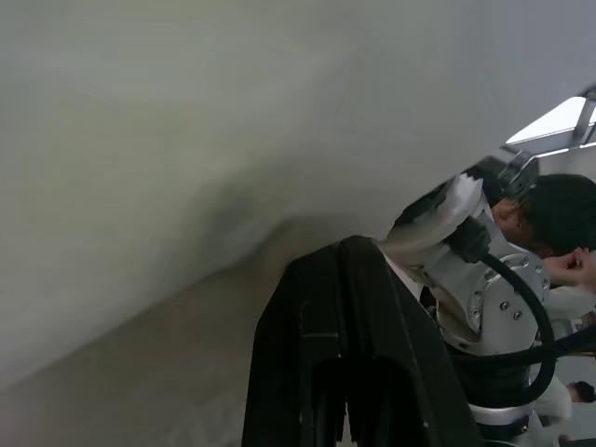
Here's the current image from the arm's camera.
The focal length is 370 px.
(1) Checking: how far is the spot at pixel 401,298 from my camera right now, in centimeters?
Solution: 6.8 cm
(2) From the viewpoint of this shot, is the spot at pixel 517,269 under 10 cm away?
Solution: No
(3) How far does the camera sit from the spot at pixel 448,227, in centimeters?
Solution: 17.0 cm
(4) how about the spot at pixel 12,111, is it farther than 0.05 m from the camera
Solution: Yes
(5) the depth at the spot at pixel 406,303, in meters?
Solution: 0.067 m
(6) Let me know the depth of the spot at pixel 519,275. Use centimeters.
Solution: 19.2 cm
